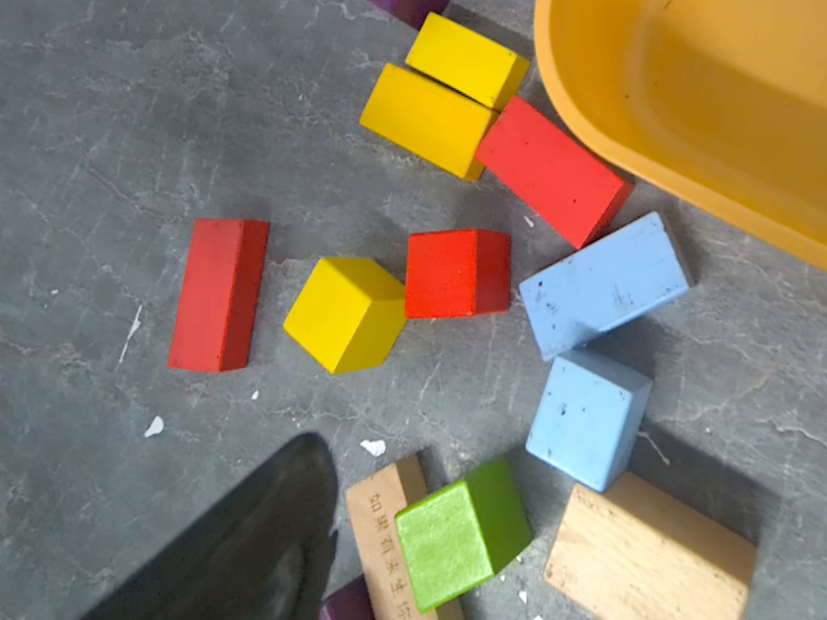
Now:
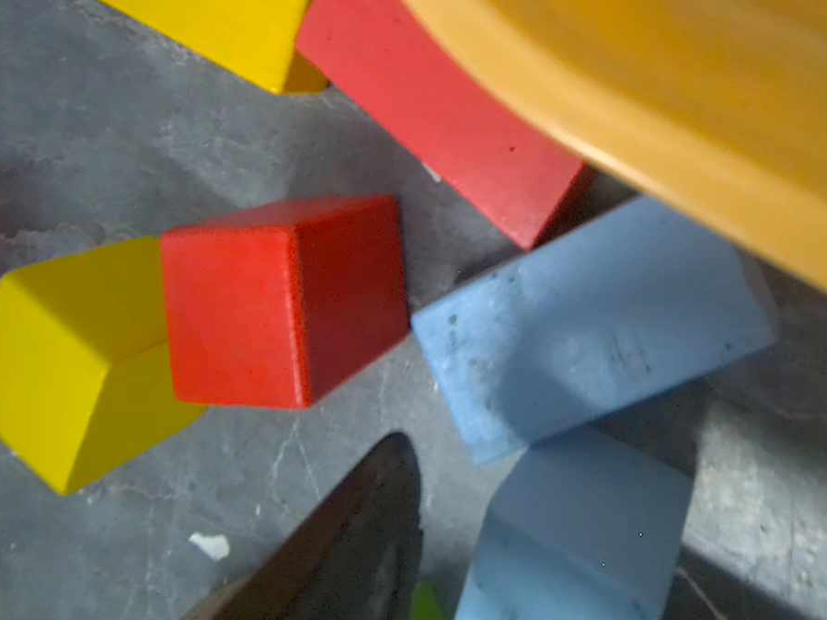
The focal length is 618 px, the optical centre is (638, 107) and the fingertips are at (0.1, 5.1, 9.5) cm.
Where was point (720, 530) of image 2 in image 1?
[665, 409]
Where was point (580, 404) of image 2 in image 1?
[597, 325]
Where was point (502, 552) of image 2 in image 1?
[561, 374]
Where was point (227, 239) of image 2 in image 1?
[443, 236]
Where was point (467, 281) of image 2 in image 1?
[546, 268]
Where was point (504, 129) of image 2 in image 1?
[573, 190]
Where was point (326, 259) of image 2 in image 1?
[486, 252]
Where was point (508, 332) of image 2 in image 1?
[566, 289]
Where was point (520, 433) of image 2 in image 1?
[568, 341]
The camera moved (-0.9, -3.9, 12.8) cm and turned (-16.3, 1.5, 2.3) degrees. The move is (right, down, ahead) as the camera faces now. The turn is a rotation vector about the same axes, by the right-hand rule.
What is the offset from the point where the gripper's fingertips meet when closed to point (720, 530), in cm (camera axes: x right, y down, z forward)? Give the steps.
In image 1: (665, 409)
Lens distortion: small
Without the rotation = (665, 409) rotated by (16.3, -1.5, -2.3) degrees = (655, 212)
Parallax in y = 212 - 530 = -318 px
Pixels from centre = 212 - 107 = 105 px
Depth = (focal length * move down - pixels from centre * move ahead) / parallax = (618 * (-3.9) - 105 * 12.8) / (-318) = (-2410.2 - 1344) / (-318) = -3754.2 / (-318) = 11.8 cm
Right of the camera ~ 1.6 cm
Down from the camera ~ 7.5 cm
From the fingertips = (right, down, depth) - fingertips = (1.6, 7.5, 11.8) - (0.1, 5.1, 9.5) = (1.5, 2.4, 2.3) cm
Between the fingers? no
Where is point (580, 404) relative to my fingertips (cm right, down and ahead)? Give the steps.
In image 1: (597, 325)
Lens distortion: small
Without the rotation = (597, 325) rotated by (16.3, -1.5, -2.3) degrees = (588, 143)
Parallax in y = 143 - 404 = -261 px
Pixels from centre = 143 - 107 = 36 px
Depth = (focal length * move down - pixels from centre * move ahead) / parallax = (618 * (-3.9) - 36 * 12.8) / (-261) = (-2410.2 - 460.8) / (-261) = -2871 / (-261) = 11.0 cm
Right of the camera ~ -1.0 cm
Down from the camera ~ 4.9 cm
From the fingertips = (right, down, depth) - fingertips = (-1.0, 4.9, 11.0) - (0.1, 5.1, 9.5) = (-1.1, -0.2, 1.5) cm
Between the fingers? maybe
